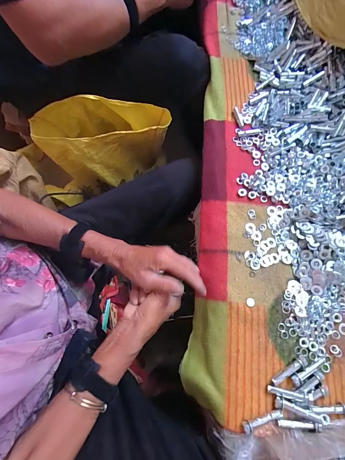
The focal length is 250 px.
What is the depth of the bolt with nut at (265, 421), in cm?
33.6
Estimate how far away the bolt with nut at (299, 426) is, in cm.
33.1
